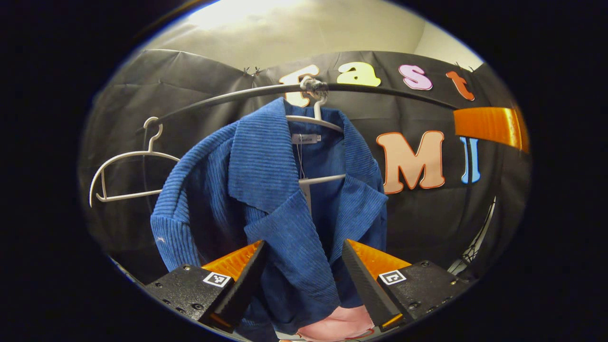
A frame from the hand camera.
**Question:** Do you see a black clothes rail anywhere? Yes or no?
**Answer:** Yes.

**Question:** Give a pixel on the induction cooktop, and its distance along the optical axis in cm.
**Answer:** No induction cooktop in view, so I can't say.

**Question:** At which pixel can you see the blue corduroy jacket, and how far away, in cm?
**Answer:** (280, 200), 13 cm

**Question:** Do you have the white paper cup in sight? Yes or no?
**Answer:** No.

